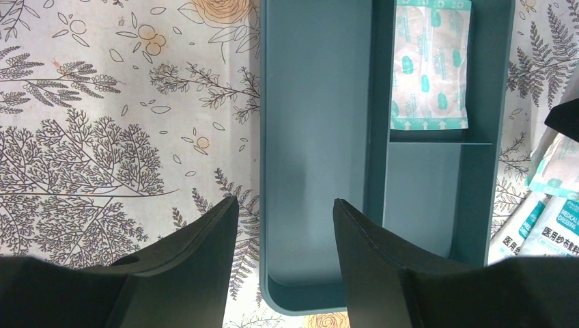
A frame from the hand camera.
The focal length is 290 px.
Measured in 3D, the distance from pixel (224, 26) to pixel (80, 84) is 4in.
From the viewpoint of this photo, pixel (326, 70) is 8in away.
The Euclidean distance from pixel (326, 70) to pixel (168, 34) measures 4in.
Looking through the camera, pixel (168, 34) is about 7in away.
The z-distance from the camera to pixel (224, 26) is 7in.
